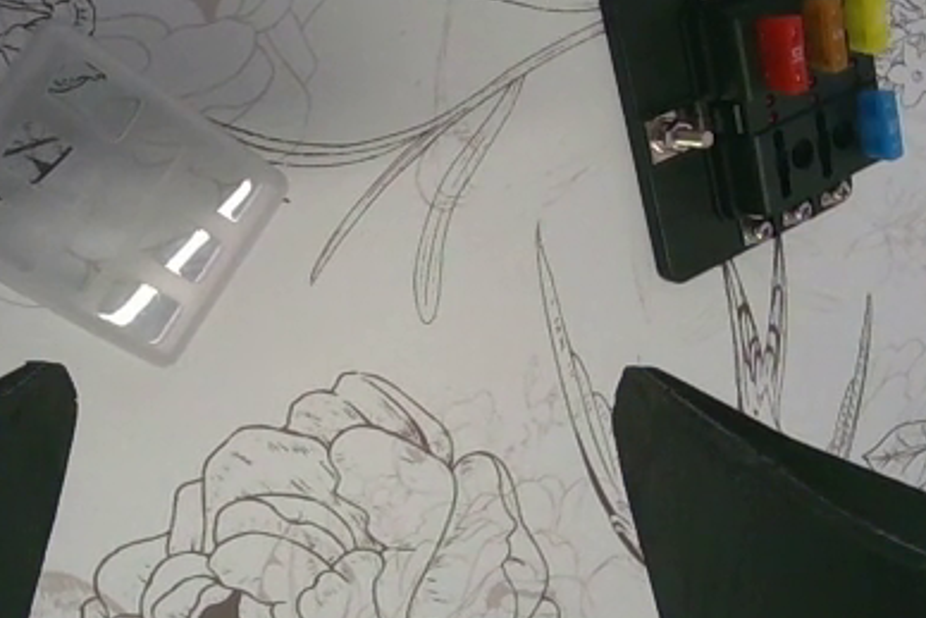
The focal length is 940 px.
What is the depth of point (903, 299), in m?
0.305
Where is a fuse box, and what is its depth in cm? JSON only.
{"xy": [745, 39], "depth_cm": 23.5}
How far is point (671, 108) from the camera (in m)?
0.249
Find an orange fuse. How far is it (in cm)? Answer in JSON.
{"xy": [819, 10], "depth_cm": 23.4}
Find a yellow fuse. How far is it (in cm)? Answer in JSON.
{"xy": [867, 22], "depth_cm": 23.9}
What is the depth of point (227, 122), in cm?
21.0
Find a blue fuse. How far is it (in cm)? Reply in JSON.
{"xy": [879, 101], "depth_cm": 24.8}
